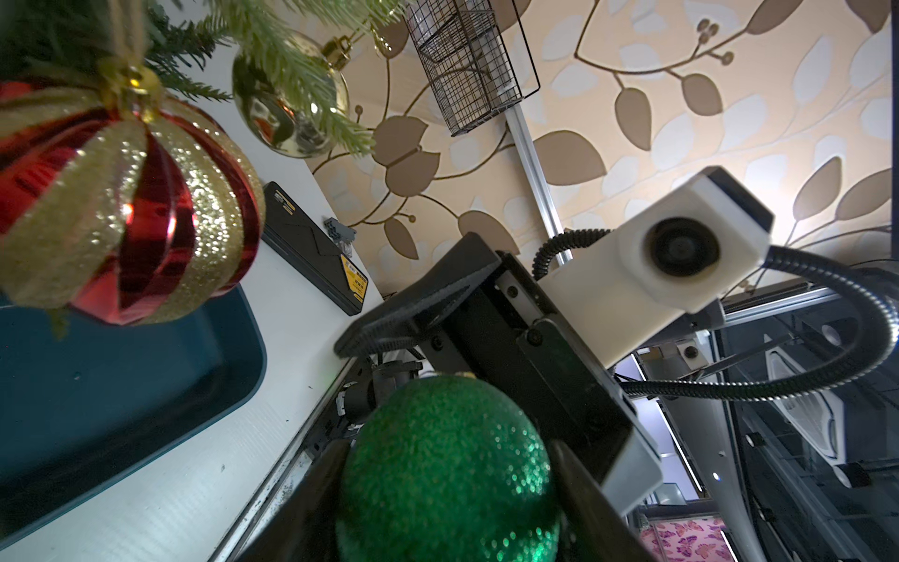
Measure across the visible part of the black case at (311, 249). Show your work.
Actual size ≈ 8.4 cm
Edges: (293, 267), (326, 235)
Apparent size = sqrt((326 - 293)^2 + (267 - 235)^2) = 46 px
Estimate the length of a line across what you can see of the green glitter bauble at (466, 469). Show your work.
Actual size ≈ 5.0 cm
Edges: (344, 469), (549, 469)
Apparent size = 549 - 344 = 205 px
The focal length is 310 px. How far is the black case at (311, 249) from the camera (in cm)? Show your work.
Depth = focal length * actual size / apparent size = 310 * 8.4 / 46 = 56.6 cm
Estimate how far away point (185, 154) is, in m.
0.09
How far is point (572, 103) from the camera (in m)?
0.56
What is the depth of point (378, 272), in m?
0.79
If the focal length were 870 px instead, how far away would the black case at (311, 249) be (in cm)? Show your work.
Depth = focal length * actual size / apparent size = 870 * 8.4 / 46 = 158.9 cm
